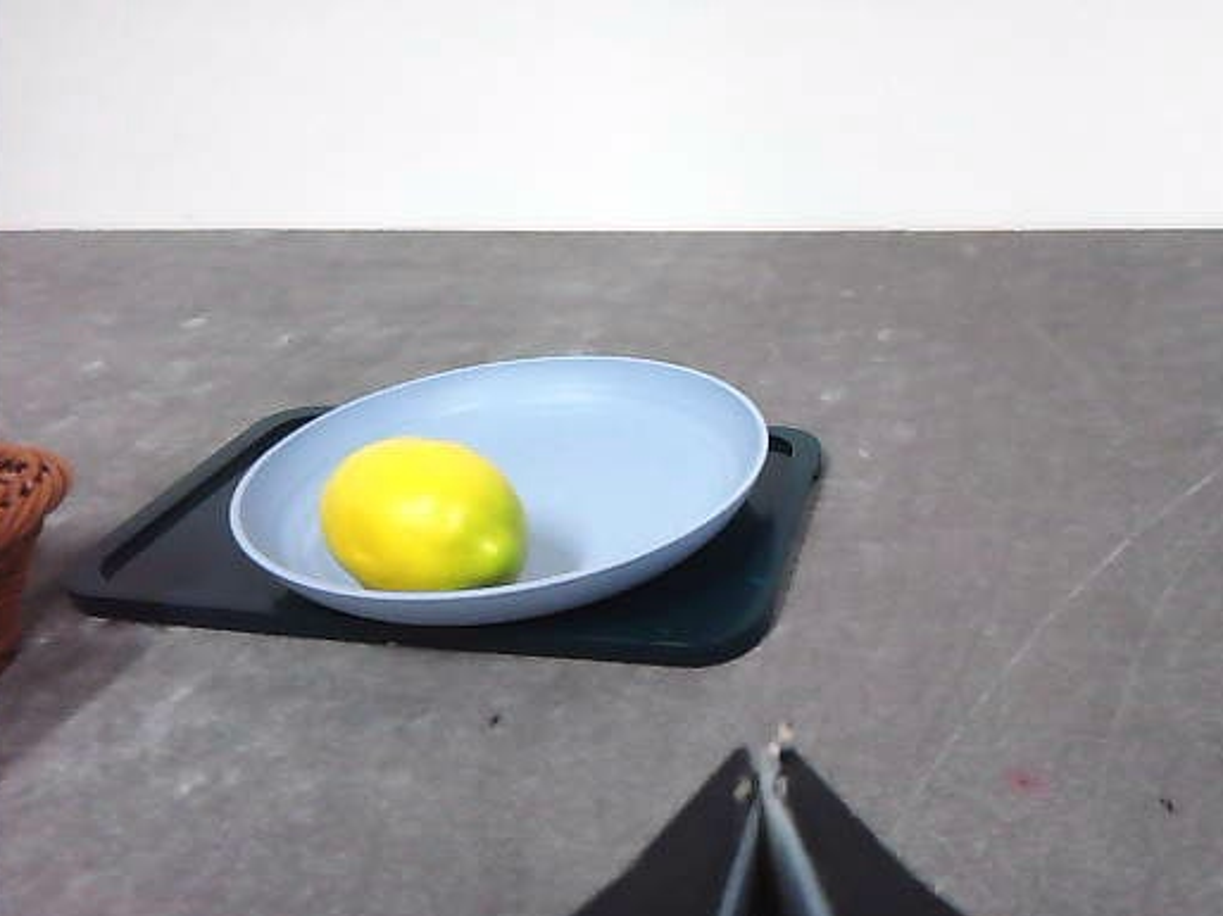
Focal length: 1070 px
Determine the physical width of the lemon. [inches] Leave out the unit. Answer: 2.5
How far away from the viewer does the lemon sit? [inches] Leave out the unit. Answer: 13.3
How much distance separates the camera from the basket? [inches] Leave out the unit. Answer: 13.8
